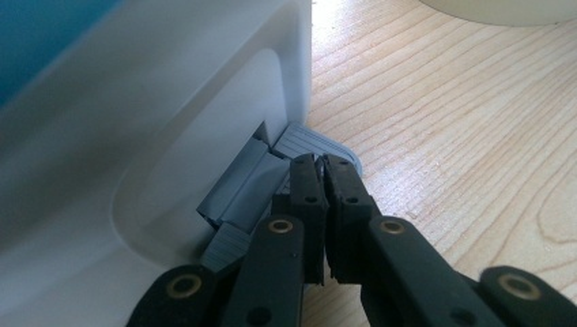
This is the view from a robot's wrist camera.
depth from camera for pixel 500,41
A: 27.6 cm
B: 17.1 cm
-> B
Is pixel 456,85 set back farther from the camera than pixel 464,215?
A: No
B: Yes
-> B
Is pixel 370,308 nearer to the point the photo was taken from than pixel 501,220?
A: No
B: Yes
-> B
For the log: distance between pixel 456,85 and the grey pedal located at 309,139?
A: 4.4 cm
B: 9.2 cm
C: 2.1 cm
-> B
